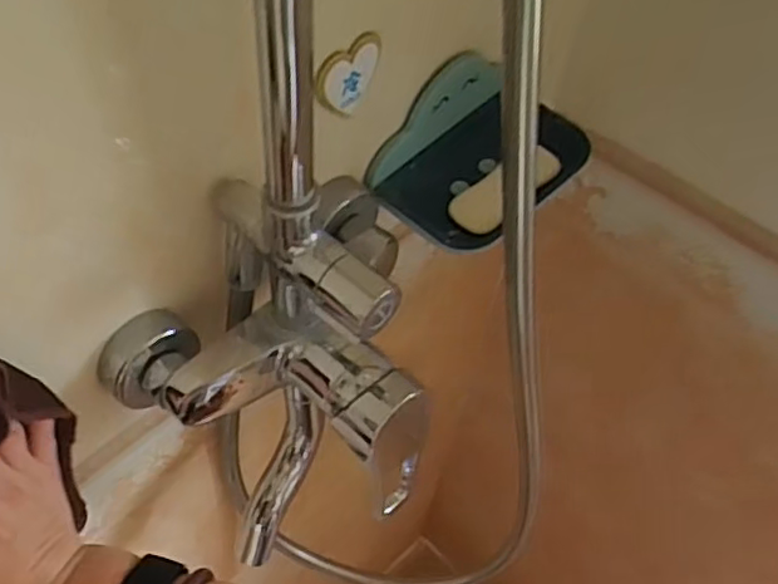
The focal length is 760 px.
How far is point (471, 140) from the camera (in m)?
0.451
